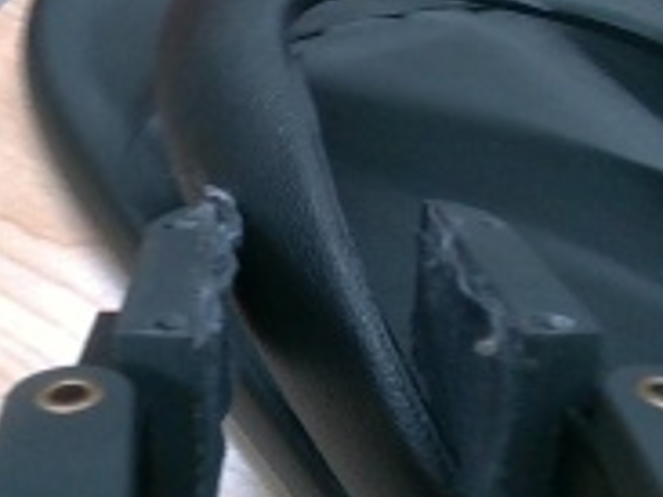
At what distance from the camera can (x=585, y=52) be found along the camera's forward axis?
0.178 meters

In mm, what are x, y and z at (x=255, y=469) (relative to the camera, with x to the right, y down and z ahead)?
(-14, 39, 138)

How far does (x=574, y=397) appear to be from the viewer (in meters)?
0.076

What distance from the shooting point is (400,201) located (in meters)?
0.163

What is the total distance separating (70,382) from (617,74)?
147mm

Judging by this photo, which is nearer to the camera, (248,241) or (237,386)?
(248,241)

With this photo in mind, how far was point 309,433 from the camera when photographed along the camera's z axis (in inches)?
3.94

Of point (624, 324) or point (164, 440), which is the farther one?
point (624, 324)

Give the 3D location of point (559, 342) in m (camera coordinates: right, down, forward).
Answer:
(0.020, 0.008, 0.074)

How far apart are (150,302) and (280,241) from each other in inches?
0.94

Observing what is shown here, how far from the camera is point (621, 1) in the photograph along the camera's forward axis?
0.552 ft

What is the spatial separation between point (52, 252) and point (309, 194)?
0.291 feet

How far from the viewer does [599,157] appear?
0.169m

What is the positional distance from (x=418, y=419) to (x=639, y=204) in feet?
0.318

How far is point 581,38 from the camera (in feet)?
0.584

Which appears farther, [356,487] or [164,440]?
[356,487]

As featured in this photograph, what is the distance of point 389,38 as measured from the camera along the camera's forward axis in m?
0.173

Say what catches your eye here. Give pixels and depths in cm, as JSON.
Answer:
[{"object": "black slipper", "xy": [585, 157], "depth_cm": 16.8}]
